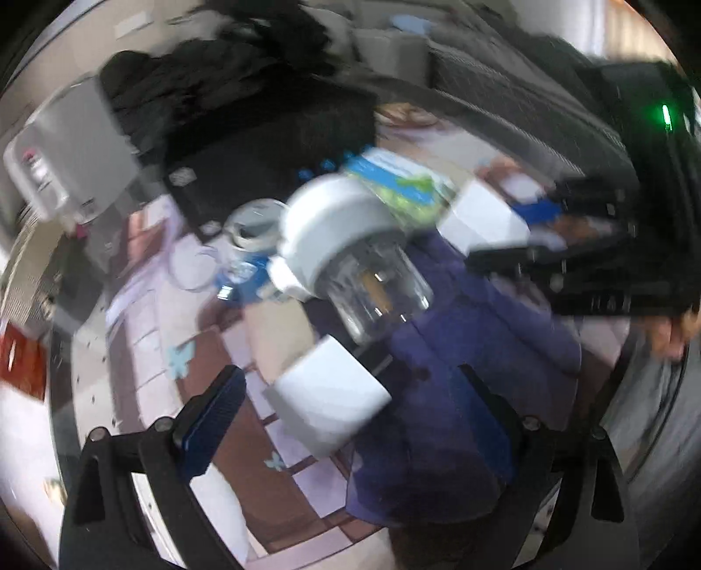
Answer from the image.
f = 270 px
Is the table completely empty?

No, it is cluttered.

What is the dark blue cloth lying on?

The dark blue cloth is lying on the patterned surface of the table.

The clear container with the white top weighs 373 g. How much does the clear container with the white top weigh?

373 g

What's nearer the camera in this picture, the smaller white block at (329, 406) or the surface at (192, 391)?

The smaller white block at (329, 406).

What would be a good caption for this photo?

A blurry gripper's view of a cluttered table with white blocks, a clear container and a dark blue cloth.

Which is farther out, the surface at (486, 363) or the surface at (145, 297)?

The surface at (145, 297).

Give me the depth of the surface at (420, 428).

4.6 inches.

